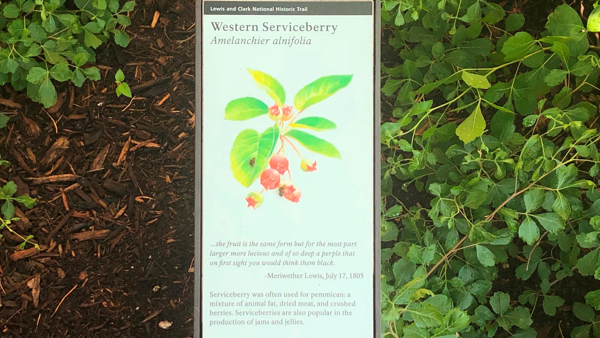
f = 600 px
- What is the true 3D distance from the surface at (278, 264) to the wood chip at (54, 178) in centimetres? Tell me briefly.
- I get 35.2 centimeters.
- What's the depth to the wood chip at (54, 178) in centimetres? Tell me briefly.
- That's 77.5 centimeters.
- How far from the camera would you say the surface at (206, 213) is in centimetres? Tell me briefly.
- It's about 59.6 centimeters away.
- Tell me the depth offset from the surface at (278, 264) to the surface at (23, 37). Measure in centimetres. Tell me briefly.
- Approximately 12.8 centimeters.
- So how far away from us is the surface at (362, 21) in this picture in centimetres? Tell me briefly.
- Estimated at 59.4 centimeters.
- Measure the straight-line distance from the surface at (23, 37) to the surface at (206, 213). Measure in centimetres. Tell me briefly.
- Estimated: 33.9 centimeters.
